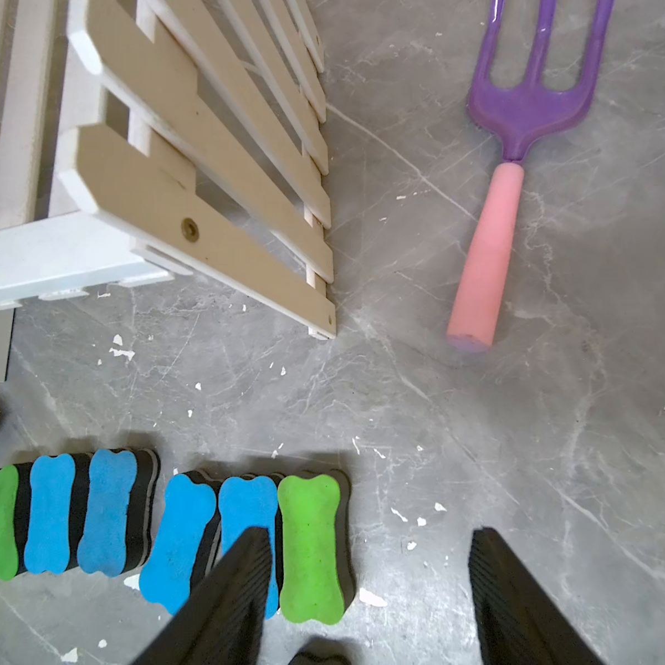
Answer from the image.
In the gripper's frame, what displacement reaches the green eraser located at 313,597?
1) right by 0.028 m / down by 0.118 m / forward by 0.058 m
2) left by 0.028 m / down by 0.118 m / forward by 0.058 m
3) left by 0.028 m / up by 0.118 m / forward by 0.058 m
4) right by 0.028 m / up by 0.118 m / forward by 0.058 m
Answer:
2) left by 0.028 m / down by 0.118 m / forward by 0.058 m
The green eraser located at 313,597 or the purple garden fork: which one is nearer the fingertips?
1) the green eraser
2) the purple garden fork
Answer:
1) the green eraser
